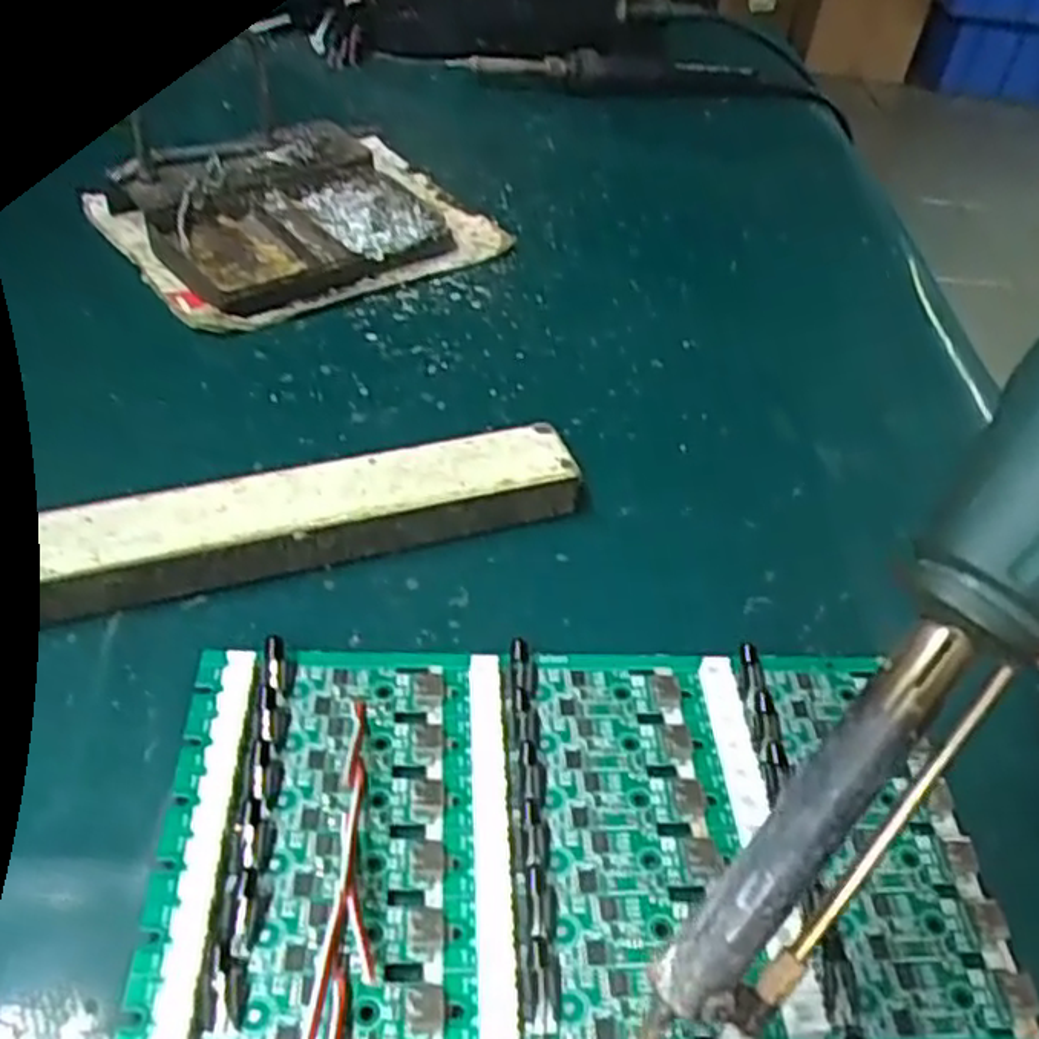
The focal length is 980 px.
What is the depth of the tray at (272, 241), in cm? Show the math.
Endpoints: (82, 193), (512, 243)
True size ≈ 18.8 cm
Apparent size = √((512 - 82)² + (243 - 193)²) = 433 px
Distance from the camera = focal length × true size / apparent size = 980 × 18.8 / 433 = 42.5 cm
